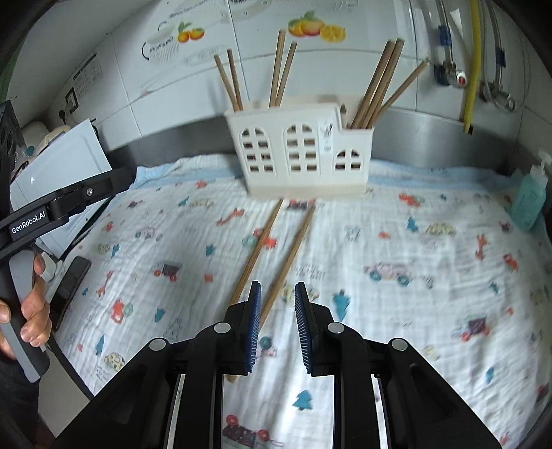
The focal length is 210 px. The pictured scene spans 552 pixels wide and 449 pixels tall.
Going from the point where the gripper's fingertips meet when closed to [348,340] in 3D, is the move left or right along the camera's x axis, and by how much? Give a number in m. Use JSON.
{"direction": "right", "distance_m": 0.026}

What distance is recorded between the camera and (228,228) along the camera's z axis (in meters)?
0.293

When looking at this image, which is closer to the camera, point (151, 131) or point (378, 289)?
point (378, 289)

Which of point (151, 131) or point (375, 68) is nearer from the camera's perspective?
point (375, 68)

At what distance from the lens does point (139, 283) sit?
0.246m

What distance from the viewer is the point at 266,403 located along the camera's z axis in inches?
5.36

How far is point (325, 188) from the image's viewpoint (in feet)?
0.973

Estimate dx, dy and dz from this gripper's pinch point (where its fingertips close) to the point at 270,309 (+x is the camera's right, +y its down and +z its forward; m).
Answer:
(-0.006, 0.037, 0.071)

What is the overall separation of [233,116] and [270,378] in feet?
0.960

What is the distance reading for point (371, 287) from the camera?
198 millimetres

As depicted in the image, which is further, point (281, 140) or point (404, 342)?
point (281, 140)

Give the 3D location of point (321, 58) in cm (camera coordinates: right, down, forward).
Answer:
(8.1, -31.1, 27.1)

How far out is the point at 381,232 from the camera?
24.5 cm

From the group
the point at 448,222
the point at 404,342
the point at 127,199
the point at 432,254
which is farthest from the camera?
the point at 127,199

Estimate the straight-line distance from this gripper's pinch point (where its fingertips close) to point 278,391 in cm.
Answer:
9.6

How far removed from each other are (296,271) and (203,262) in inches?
4.63

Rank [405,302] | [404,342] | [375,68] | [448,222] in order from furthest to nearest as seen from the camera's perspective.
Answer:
1. [375,68]
2. [448,222]
3. [405,302]
4. [404,342]

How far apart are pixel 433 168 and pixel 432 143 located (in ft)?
0.184

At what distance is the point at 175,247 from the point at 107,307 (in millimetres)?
144

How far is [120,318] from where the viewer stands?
208mm

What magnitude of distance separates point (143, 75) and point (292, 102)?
1.278 feet

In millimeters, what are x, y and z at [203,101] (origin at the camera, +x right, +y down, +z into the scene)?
(-156, -286, 373)

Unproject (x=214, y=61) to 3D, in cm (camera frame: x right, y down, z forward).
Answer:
(-12.0, -34.1, 30.3)

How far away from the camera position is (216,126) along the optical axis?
39.0 cm

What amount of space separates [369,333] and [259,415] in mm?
121

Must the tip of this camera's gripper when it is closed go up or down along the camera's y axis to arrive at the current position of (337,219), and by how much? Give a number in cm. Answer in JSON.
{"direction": "up", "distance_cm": 5.8}

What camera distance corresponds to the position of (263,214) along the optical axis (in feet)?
0.995
